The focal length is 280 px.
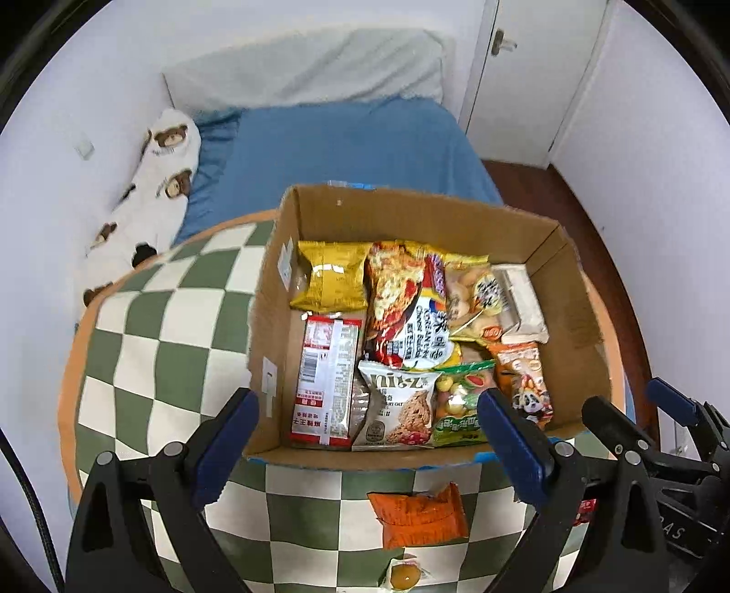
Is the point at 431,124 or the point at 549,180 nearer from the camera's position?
the point at 431,124

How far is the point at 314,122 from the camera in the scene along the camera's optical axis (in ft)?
3.464

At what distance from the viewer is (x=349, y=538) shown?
0.229 meters

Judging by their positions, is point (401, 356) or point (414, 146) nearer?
point (401, 356)

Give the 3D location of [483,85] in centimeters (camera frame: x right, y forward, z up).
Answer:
(70.4, 117.7, 132.2)

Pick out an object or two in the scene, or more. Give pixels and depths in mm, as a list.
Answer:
- Nitz cookie bag [402, 405]: 241 mm
- yellow pouch [335, 276]: 287 mm
- Korean noodle pack [404, 310]: 287 mm

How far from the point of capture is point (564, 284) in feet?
0.939

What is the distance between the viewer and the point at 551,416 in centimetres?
26.6

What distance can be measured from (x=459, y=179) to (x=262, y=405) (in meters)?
0.995

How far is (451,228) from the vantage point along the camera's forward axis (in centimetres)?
31.1

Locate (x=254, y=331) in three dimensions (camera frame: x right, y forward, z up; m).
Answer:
(-0.083, 0.198, -0.018)

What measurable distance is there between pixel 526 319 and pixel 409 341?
5.99 inches

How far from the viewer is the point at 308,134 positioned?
101.4cm

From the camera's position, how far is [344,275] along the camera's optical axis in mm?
292

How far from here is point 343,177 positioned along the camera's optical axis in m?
0.908

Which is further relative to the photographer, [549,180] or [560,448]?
[549,180]

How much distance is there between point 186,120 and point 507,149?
2.040 m

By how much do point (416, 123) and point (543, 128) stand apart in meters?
1.180
